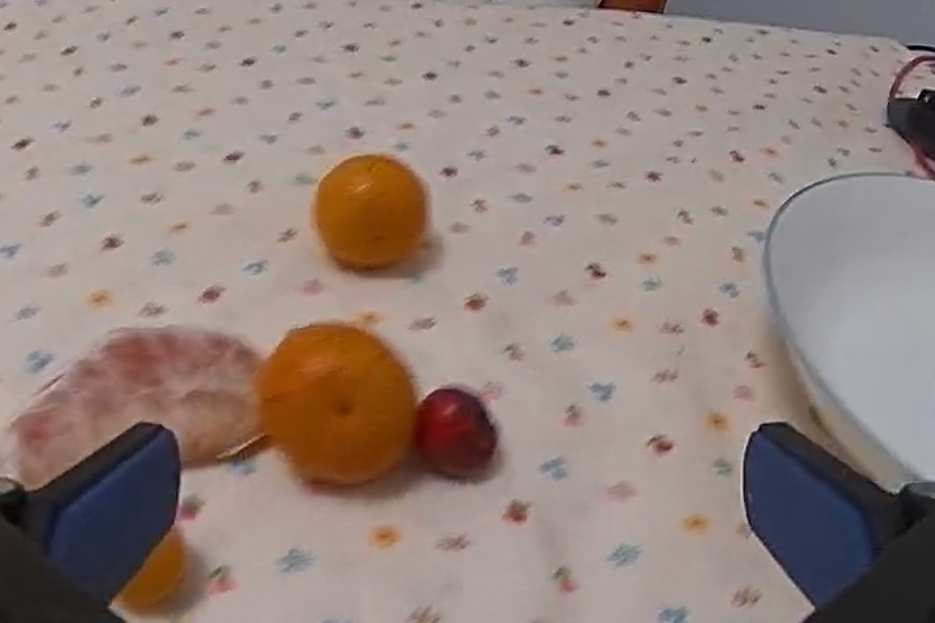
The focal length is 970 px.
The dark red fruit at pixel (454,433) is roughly 2 centimetres across.
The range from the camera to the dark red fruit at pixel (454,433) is 26 centimetres.
